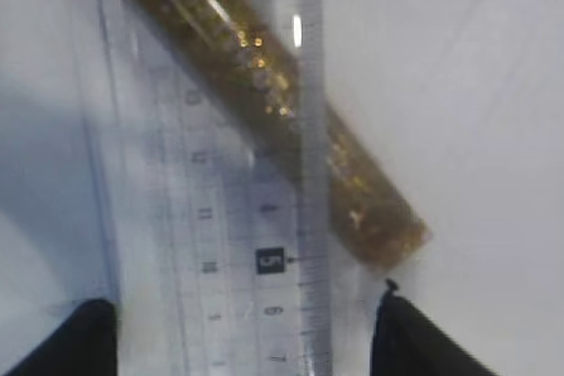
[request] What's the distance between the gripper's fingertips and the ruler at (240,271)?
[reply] 14 mm
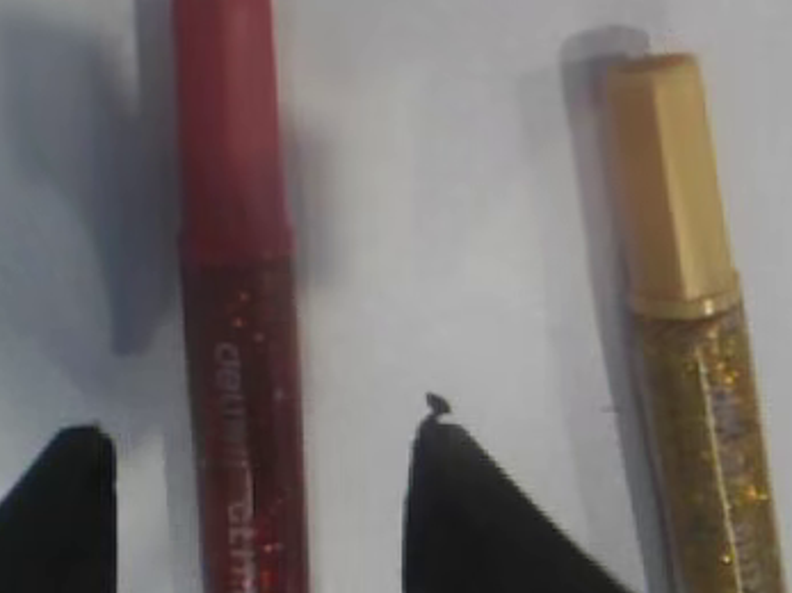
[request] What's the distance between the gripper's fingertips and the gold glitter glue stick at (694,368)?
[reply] 61 mm
